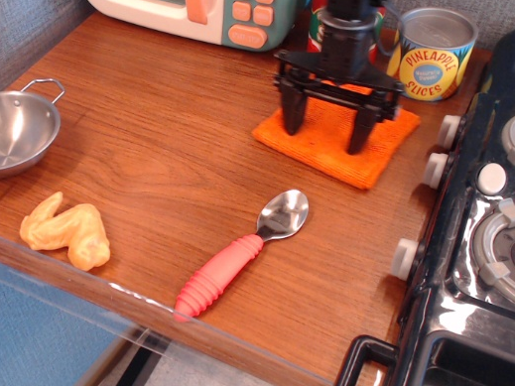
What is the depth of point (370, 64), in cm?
47.5
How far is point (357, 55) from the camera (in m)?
0.449
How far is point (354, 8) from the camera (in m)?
0.423
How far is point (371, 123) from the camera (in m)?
0.463
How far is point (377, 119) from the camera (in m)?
0.468
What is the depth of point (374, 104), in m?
0.457
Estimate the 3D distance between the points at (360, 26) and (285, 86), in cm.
8.3
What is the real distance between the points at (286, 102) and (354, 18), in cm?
9.4
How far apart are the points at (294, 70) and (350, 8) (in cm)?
7.7
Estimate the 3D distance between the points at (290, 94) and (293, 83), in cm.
1.0
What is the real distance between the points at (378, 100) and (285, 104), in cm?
7.6
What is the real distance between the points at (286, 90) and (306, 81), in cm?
1.8
